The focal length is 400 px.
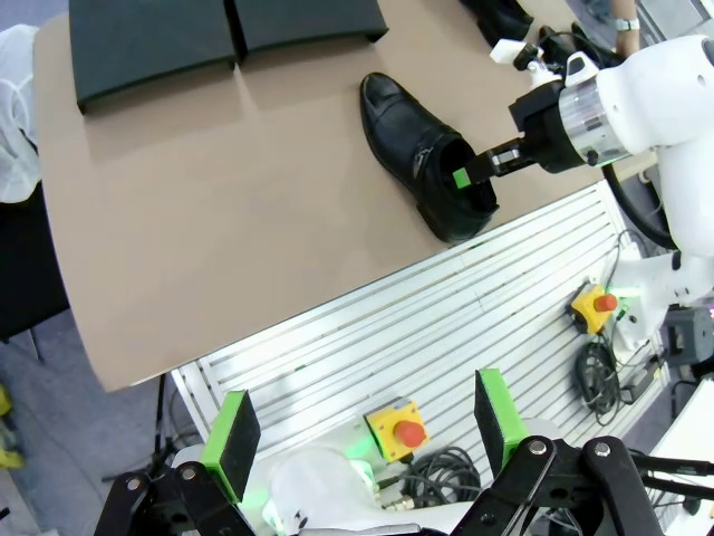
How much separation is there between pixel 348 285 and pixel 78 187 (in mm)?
379

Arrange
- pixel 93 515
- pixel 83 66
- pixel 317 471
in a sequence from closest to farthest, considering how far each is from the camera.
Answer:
pixel 83 66 < pixel 317 471 < pixel 93 515

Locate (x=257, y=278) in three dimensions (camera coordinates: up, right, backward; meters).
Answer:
(-0.005, -0.122, -0.481)

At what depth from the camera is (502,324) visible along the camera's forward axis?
2.403 feet

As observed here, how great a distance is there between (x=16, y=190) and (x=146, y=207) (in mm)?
746

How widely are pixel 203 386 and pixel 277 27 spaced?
525mm

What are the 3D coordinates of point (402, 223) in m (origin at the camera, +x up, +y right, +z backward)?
(0.069, 0.060, -0.549)

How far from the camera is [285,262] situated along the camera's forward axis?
49.4cm

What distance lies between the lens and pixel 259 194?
495 mm

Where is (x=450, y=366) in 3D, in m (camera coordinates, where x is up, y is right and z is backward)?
(-0.162, 0.162, -0.688)

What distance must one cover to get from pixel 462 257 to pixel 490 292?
0.086 meters

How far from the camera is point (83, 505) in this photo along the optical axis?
1034 mm

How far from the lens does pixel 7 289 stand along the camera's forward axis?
0.741 meters

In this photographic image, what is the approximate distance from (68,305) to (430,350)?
33.27 inches

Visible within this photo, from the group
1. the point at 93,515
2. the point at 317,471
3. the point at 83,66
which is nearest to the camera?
the point at 83,66

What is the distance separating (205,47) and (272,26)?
0.096 metres

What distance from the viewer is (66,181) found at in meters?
0.420

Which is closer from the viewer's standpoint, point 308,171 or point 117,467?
point 308,171

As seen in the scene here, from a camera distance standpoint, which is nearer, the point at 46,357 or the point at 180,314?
the point at 180,314

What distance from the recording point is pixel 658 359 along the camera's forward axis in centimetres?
84.2

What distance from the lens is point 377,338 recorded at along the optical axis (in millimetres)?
657

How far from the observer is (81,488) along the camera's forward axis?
104.8cm

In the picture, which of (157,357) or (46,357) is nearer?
(157,357)
